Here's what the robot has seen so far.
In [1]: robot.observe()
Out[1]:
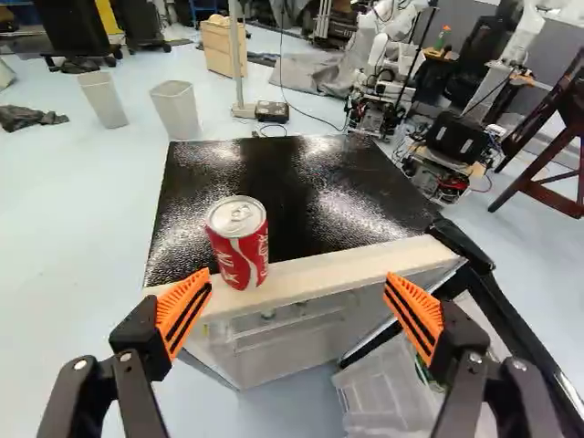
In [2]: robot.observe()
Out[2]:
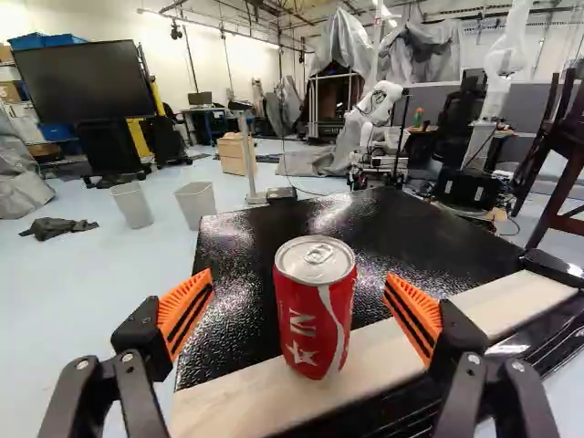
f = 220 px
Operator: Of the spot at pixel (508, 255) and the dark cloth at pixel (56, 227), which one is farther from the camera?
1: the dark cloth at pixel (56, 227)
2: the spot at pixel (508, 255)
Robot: 1
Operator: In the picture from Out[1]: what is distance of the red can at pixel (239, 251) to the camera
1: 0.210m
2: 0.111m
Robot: 1
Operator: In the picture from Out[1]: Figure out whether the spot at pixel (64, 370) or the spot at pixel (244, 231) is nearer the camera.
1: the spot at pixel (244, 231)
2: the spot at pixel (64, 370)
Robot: 2
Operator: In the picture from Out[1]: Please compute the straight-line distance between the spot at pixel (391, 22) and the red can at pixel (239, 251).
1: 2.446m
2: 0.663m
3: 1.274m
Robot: 1
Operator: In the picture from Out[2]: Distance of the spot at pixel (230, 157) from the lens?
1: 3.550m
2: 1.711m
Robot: 1
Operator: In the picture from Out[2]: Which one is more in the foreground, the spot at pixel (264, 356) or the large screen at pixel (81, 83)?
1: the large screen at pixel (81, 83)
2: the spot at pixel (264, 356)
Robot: 2
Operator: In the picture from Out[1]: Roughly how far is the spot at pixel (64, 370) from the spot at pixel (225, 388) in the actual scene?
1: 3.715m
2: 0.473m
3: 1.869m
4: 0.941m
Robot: 4
